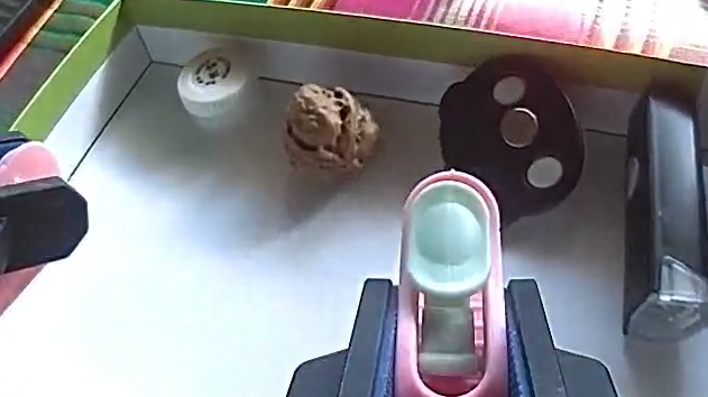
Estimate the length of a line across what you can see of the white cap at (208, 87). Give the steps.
Real size ~ 2.6 cm
Opposite edges: (181, 102), (250, 67)
Size in pixels = sqrt((250 - 181)**2 + (102 - 67)**2) = 77 px
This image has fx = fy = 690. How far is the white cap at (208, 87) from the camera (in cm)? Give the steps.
Distance = focal length * real size / size in pixels = 690 * 2.6 / 77 = 23.3 cm
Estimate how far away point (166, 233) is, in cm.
20.4
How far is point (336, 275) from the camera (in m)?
0.191
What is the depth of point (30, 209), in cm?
12.6
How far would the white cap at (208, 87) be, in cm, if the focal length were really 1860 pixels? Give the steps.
Distance = focal length * real size / size in pixels = 1860 * 2.6 / 77 = 62.8 cm
